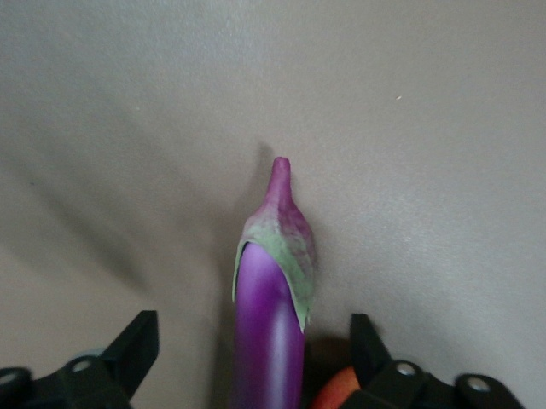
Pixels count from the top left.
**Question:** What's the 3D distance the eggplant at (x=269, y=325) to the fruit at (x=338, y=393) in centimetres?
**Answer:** Approx. 5.9 cm

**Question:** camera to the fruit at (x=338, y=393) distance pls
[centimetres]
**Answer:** Approx. 16.5 cm

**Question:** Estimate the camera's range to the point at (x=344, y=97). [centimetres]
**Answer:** Approx. 16.0 cm

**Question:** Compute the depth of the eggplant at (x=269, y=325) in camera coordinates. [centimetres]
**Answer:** Approx. 14.4 cm

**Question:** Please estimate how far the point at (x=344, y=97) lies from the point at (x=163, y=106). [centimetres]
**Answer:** Approx. 8.7 cm

